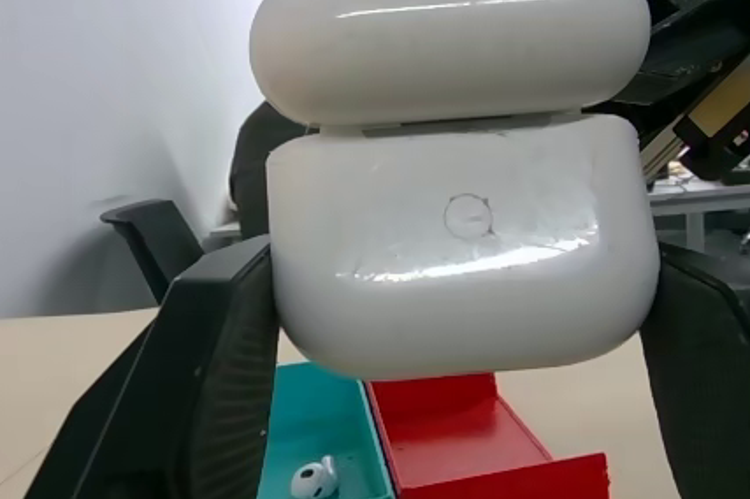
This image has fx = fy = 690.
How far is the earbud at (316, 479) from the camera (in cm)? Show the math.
Real size ~ 2.0 cm
Endpoints: (291, 488), (336, 473)
Size in the image = sqrt((336 - 291)**2 + (488 - 473)**2) = 47 px
Depth = focal length * real size / size in the image = 690 * 2.0 / 47 = 29.4 cm
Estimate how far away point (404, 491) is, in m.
0.232
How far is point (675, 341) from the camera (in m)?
0.089
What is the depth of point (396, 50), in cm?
8.4
